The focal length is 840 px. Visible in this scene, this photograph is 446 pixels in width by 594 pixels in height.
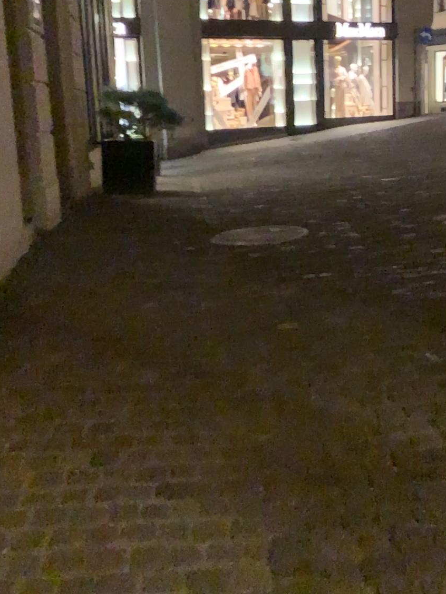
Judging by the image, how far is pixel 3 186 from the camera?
484cm

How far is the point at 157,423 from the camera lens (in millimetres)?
3011

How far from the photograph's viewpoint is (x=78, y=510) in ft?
8.19

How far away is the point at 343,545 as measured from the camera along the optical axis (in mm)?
2305

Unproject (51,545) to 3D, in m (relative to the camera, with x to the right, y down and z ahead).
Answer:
(-0.45, 0.66, 2.34)

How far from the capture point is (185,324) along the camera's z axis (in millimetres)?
3957

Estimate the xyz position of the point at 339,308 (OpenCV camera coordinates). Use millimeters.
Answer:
(564, 56, 4049)

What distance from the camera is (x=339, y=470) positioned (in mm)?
2665

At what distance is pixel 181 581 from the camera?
7.17 feet

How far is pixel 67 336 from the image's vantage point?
3822 millimetres

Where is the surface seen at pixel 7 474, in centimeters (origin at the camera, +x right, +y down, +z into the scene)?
(-66, 54, 269)

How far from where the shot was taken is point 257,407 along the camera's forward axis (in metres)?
3.10
